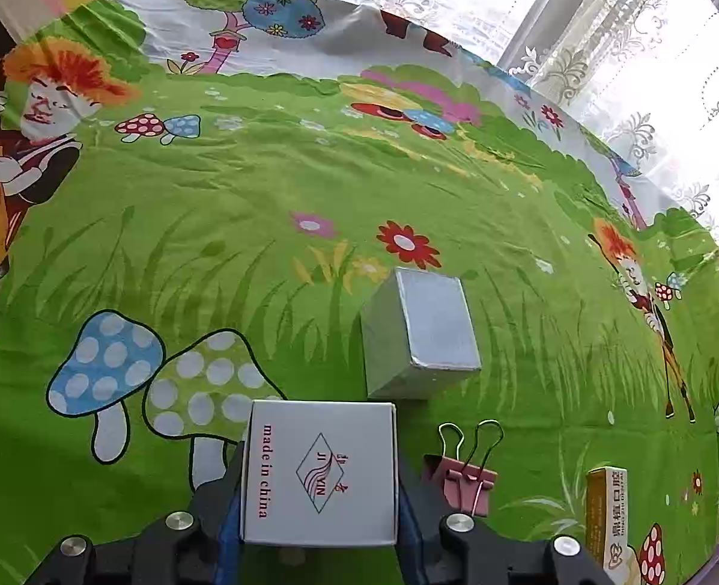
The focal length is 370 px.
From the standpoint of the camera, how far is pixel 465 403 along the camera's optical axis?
173mm

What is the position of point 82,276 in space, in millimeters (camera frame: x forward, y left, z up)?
(139, 128, 13)

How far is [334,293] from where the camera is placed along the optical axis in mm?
180

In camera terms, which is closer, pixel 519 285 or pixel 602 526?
pixel 602 526

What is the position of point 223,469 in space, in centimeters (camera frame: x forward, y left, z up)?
(11.7, 4.9, -6.4)

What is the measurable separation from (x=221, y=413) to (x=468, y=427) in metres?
0.12

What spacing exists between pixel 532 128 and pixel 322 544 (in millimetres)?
525

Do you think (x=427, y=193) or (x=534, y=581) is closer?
(x=534, y=581)

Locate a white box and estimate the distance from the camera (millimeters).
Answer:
(321, 456), 91 millimeters

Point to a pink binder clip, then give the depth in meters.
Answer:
(465, 480), 0.131 meters

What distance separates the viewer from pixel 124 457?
105 millimetres

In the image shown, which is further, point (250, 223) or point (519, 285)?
point (519, 285)

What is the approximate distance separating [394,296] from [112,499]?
0.435ft

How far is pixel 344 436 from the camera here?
9.5 cm

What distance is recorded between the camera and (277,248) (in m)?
0.18

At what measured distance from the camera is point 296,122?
0.859ft

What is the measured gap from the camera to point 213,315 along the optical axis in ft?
0.50

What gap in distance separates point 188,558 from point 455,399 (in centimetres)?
14.2

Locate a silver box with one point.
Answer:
(417, 329)

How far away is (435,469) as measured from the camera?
0.13m
